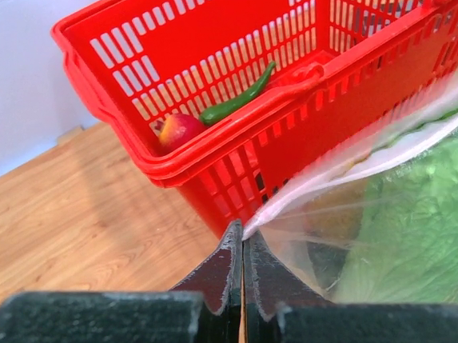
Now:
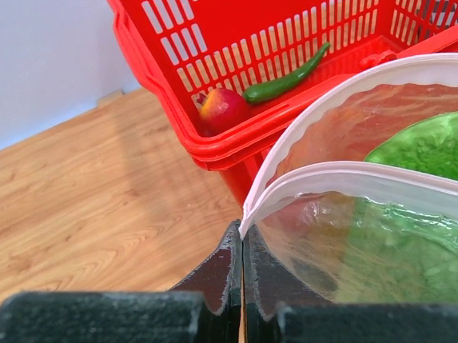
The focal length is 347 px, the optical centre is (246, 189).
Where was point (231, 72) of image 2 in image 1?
[185, 97]
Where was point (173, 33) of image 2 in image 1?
[125, 66]
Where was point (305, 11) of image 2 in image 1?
[249, 35]
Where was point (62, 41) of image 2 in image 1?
[15, 84]
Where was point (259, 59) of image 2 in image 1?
[211, 83]
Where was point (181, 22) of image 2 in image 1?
[131, 56]
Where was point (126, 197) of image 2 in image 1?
[95, 230]
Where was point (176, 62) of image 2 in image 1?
[130, 94]
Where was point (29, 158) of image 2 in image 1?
out of view
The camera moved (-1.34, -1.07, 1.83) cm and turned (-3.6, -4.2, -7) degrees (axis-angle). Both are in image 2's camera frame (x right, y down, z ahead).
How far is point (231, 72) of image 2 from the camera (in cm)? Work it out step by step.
In image 1: (185, 97)
Lens distortion: small
Without the rotation = (185, 97) rotated by (3.6, 4.2, 7) degrees = (223, 69)
Parallax in x = 223 - 231 = -8 px, too small to triangulate
Depth ~ 54.0 cm
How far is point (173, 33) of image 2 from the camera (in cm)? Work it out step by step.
In image 1: (125, 66)
Lens distortion: small
Without the rotation = (125, 66) rotated by (3.6, 4.2, 7) degrees = (167, 31)
Parallax in x = 167 - 173 = -6 px, too small to triangulate
Depth ~ 45.8 cm
